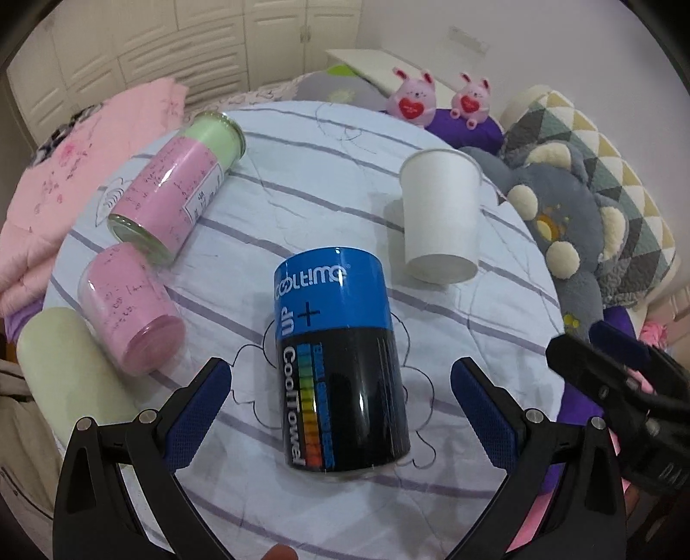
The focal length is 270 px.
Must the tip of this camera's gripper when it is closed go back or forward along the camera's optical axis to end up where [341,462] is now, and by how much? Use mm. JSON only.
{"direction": "back", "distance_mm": 39}

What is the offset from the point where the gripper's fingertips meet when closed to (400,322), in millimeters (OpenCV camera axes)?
(43, -8, 52)

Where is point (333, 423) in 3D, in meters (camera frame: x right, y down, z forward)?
(-0.002, 0.058, 0.100)

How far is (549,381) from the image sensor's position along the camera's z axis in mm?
168

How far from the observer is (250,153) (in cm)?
24.7

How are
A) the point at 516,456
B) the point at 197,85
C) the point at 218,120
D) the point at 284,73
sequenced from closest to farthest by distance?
1. the point at 516,456
2. the point at 218,120
3. the point at 197,85
4. the point at 284,73

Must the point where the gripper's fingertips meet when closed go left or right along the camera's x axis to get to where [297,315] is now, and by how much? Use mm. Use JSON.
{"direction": "left", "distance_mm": 19}

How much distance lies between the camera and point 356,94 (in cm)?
83.2

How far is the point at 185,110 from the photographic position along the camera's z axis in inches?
49.17

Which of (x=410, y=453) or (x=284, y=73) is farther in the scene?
(x=284, y=73)

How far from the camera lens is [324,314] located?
4.65 inches

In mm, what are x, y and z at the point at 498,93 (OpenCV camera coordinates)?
(662, -790, 737)

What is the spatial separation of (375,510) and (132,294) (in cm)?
20.2

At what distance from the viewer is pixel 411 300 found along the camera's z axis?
19.0cm

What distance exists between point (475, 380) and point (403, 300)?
10.7 centimetres

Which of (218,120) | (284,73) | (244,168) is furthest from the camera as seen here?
(284,73)

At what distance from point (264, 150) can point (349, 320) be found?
0.223m

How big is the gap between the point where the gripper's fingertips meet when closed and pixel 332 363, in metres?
0.021

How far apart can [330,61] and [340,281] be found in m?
1.567

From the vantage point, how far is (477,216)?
16.9 cm

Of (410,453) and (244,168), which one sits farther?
(244,168)

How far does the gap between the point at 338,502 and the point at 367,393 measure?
0.094 m

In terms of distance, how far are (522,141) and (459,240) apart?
2.521 ft

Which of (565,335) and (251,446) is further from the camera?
(251,446)

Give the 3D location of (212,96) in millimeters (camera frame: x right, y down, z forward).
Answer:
(-826, -1227, 1272)

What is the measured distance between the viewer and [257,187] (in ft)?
0.742

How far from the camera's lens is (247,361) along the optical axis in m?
0.163
